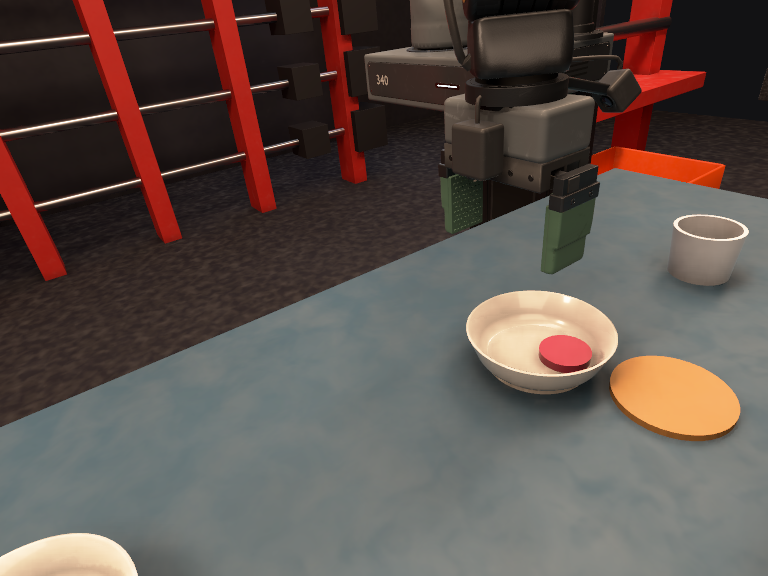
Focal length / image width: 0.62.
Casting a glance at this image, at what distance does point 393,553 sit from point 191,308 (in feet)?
6.556

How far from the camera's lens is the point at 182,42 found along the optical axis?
11.405 ft

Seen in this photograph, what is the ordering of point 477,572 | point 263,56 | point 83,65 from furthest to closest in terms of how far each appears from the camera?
point 263,56
point 83,65
point 477,572

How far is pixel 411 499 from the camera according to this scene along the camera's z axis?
0.330 m

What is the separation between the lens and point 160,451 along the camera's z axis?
0.387m

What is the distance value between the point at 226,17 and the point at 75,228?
166.0 centimetres

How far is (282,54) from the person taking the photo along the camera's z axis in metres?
3.917

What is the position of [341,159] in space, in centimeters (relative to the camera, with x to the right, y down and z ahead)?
(-29.8, -90.2, 339.1)

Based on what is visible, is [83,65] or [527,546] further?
[83,65]

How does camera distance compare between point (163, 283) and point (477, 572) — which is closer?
point (477, 572)

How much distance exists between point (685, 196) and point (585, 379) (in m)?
0.496

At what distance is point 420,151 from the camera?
3.917 m

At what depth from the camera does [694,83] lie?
2.401 metres

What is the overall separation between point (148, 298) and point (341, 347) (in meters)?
2.024

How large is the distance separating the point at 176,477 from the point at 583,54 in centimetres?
82.0

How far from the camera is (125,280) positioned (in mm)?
2400

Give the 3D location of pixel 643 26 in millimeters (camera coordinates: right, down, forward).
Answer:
(1233, -1242, 2294)

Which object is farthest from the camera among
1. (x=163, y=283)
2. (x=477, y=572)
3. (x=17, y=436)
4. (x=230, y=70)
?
(x=230, y=70)

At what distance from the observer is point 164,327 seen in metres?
1.995

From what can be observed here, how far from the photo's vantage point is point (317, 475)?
35.4 cm

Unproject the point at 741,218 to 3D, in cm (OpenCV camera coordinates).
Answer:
(47.9, -9.3, 64.7)

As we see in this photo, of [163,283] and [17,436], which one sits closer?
[17,436]

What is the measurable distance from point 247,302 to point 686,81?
2.339 meters
